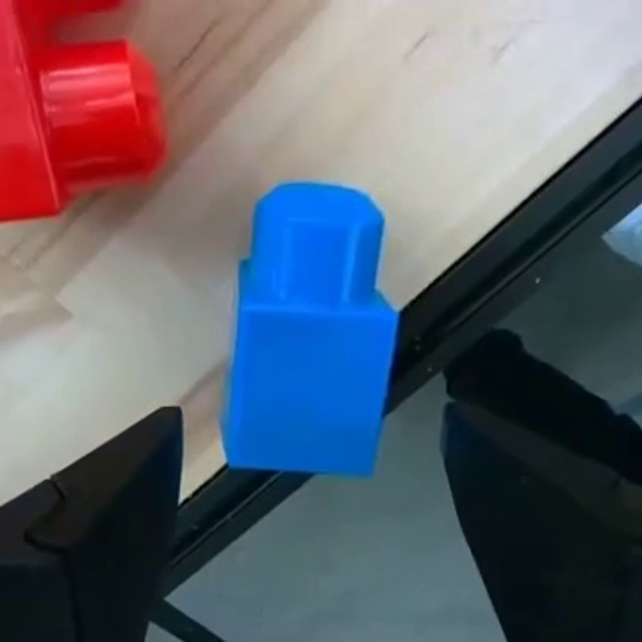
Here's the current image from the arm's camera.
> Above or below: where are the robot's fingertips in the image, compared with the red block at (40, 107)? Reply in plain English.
In the image, the robot's fingertips are below the red block at (40, 107).
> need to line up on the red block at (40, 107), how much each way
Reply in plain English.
Needs 47 mm left and 57 mm up to point at the red block at (40, 107).
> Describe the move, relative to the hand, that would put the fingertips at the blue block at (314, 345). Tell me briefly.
Looks like 0 mm left, 14 mm up and 6 mm forward.
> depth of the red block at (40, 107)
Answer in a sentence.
It's 96 mm away.
